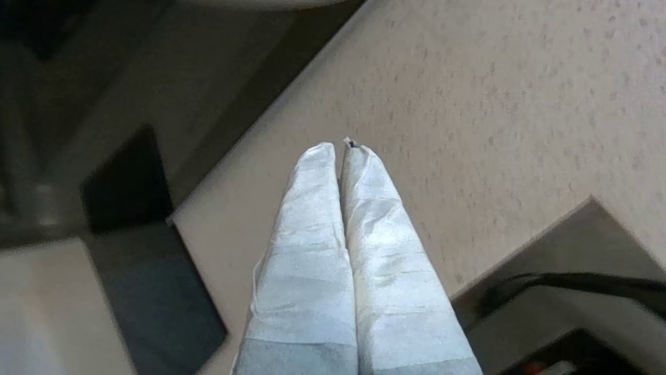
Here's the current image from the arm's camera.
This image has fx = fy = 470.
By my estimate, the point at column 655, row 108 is 25 cm from the camera.
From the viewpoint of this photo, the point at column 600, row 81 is 26 cm away.
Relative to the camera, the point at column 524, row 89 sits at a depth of 28 cm.
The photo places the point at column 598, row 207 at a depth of 27 cm.
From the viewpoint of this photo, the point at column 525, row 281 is 30 cm away.
